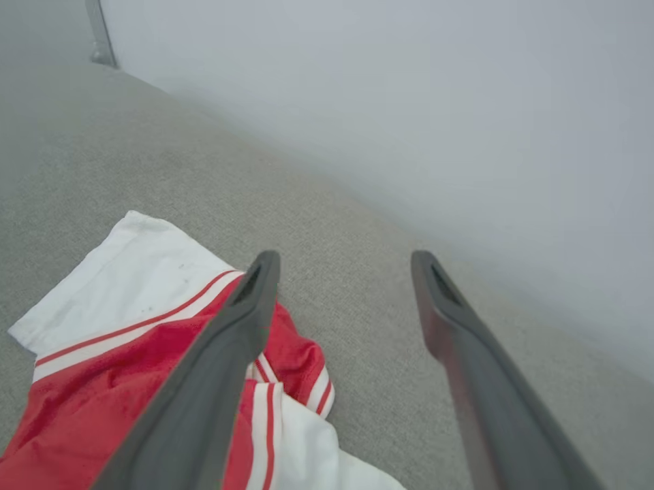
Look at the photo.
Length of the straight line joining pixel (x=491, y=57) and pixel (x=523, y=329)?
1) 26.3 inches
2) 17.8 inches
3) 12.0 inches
3
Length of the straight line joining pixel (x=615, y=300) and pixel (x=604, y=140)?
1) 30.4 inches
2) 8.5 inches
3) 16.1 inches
2
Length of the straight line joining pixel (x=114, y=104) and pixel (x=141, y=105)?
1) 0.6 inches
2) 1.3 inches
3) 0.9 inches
2
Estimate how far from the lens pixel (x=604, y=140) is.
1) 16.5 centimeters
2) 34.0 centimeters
2
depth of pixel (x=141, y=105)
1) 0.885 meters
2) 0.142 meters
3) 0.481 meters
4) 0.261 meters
3
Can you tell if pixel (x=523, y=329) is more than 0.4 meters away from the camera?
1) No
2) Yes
1
